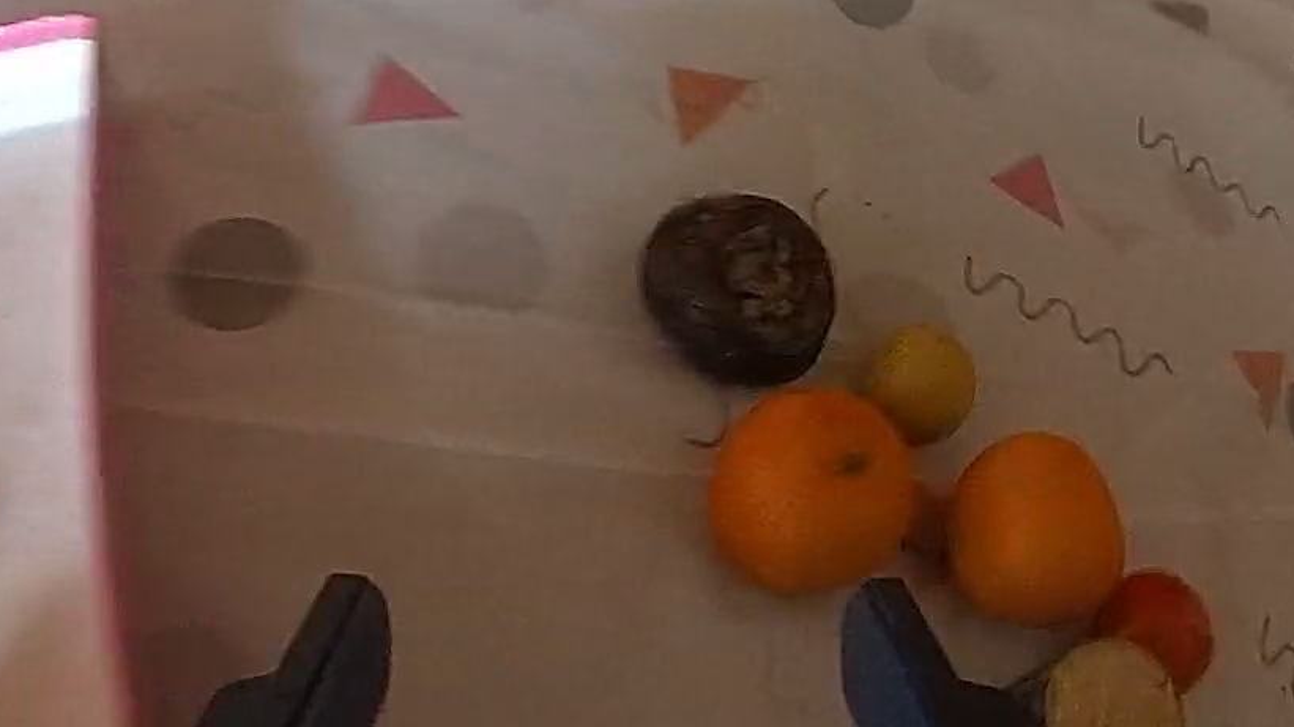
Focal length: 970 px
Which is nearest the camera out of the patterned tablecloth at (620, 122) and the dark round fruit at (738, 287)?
The dark round fruit
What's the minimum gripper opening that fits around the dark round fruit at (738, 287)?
4.3 cm
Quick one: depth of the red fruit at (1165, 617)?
17.3 cm
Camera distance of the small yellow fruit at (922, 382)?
20.1 cm
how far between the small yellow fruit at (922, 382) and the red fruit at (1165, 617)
7.5 cm
